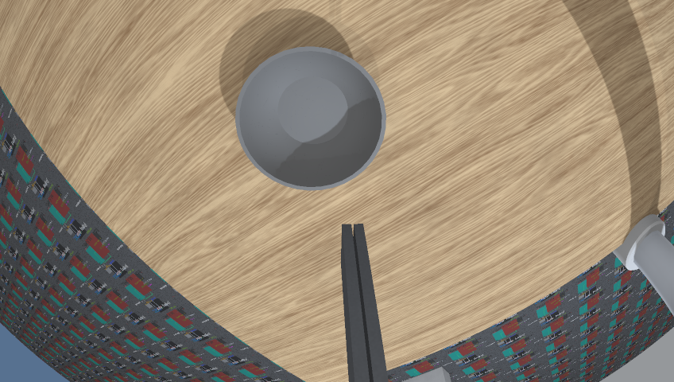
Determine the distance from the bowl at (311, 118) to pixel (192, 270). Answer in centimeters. About 22.0 cm apart.
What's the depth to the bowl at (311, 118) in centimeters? Maybe 24.1 cm.
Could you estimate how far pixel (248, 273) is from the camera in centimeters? It's roughly 32.6 cm from the lens.
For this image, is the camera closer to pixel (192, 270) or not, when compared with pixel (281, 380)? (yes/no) yes
